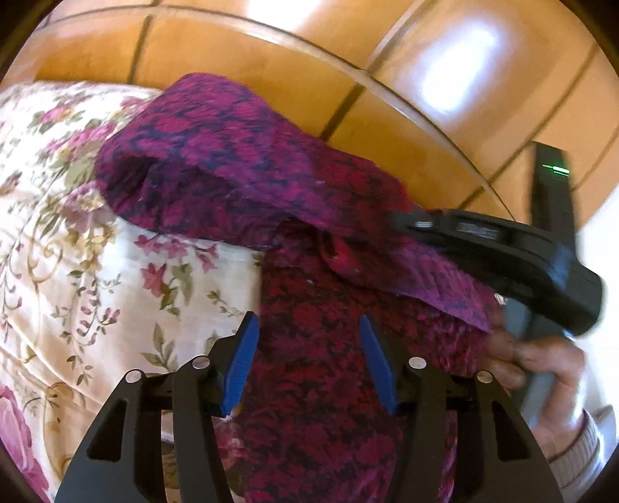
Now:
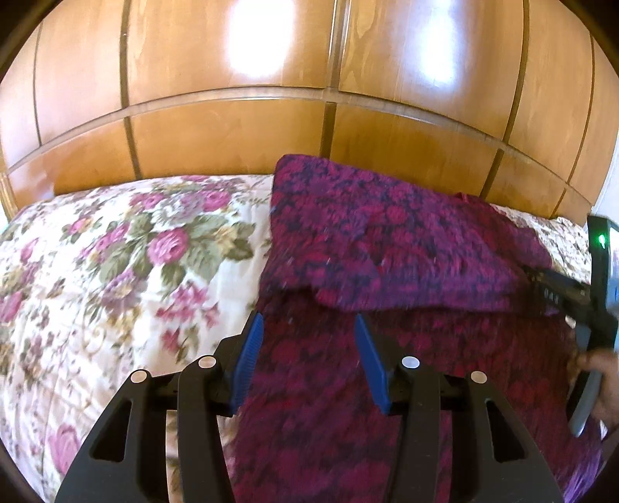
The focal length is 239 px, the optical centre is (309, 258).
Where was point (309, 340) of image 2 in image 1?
[326, 306]
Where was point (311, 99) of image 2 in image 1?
[343, 73]
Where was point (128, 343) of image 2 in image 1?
[92, 271]
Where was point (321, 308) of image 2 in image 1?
[335, 276]
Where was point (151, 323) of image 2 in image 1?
[127, 251]
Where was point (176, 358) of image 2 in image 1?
[160, 302]
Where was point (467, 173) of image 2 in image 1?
[445, 194]
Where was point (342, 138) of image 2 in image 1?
[353, 119]
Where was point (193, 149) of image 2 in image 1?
[202, 72]
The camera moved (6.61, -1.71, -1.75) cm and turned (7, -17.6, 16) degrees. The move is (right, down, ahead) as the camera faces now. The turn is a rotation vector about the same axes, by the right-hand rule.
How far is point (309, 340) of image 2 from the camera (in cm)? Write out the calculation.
Match in image 1: (326, 306)
Lens distortion: small
Without the rotation = (326, 306) rotated by (-7, 17.6, -16) degrees = (424, 324)
Parallax in x = 424 - 309 = 115 px
Pixels from centre = 424 - 309 = 115 px
Depth = (focal length * move right - pixels from centre * move ahead) / parallax = (239 * 6.61 - 115 * (-1.75)) / 115 = (1579.79 - (-201.25)) / 115 = 1781.04 / 115 = 15.5 cm
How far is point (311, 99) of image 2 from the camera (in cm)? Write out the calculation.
Match in image 1: (343, 73)
Lens distortion: too large to triangulate
Depth by eye ~ 33.0 cm
